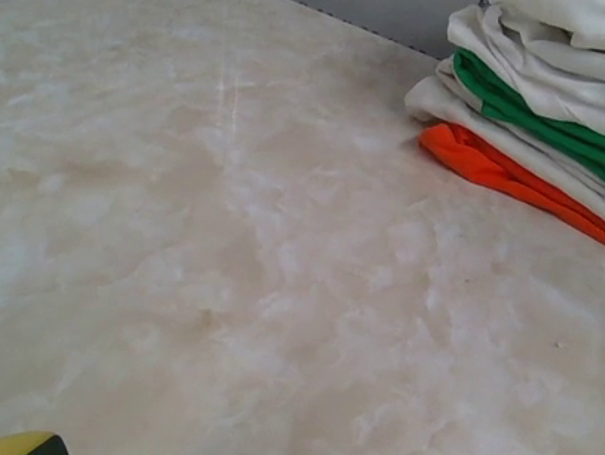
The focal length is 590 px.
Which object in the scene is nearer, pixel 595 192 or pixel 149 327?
pixel 149 327

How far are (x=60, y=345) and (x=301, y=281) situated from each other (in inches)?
4.49

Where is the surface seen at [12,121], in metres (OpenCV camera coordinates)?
(-0.177, -0.065, 0.377)

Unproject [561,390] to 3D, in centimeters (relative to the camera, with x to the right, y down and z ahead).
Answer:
(12.3, 7.8, 26.6)

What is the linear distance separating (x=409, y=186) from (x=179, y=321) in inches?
7.10

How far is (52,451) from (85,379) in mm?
160

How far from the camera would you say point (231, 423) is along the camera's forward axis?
23.5cm

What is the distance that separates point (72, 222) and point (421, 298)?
18.6cm

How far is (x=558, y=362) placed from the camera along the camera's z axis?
0.915 ft

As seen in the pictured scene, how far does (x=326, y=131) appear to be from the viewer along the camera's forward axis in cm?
42.0

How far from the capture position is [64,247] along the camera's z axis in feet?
0.98

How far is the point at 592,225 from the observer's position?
36.1 cm

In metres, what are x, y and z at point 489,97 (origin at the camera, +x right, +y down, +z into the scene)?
(0.120, -0.083, 0.369)

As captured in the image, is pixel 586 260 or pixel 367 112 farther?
pixel 367 112

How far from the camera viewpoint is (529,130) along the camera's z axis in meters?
0.36

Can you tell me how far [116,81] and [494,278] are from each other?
29.4cm

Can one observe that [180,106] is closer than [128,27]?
Yes

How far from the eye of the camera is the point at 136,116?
400 mm

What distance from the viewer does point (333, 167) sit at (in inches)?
15.16

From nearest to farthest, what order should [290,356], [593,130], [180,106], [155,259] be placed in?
[290,356] → [155,259] → [593,130] → [180,106]

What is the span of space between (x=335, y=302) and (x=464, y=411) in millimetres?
82

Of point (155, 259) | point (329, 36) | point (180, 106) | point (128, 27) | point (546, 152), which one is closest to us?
point (155, 259)

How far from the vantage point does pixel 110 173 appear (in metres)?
0.35
